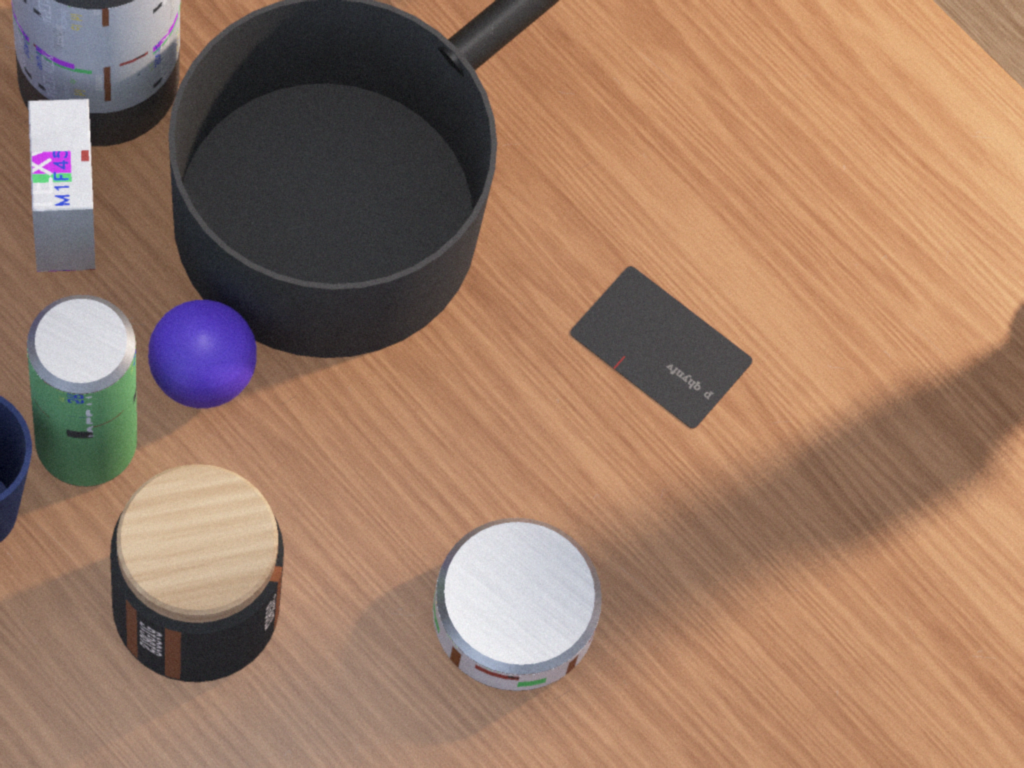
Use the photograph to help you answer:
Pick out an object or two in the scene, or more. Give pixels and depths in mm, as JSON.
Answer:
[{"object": "jar", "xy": [196, 573], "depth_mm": 1827}, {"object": "pot", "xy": [336, 168], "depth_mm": 2028}]

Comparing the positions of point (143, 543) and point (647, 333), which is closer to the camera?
point (143, 543)

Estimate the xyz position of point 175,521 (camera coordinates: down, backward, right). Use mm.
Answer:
(68, -1837, -165)

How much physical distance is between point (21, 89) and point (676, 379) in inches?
15.25

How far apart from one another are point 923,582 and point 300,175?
40.0cm

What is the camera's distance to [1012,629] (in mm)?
1962

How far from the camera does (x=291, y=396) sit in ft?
6.49

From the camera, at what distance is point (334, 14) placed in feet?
6.49

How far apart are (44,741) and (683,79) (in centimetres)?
51.4

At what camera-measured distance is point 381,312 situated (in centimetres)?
194.1

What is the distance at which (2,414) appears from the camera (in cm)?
187.9

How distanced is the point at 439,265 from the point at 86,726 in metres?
0.30

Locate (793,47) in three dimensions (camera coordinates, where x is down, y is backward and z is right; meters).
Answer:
(-0.188, -2.085, 0.157)

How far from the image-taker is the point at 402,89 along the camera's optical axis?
6.666ft

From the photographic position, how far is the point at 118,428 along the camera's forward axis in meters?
1.89

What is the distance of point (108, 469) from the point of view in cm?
193.0

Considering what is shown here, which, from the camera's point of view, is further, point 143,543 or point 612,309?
point 612,309
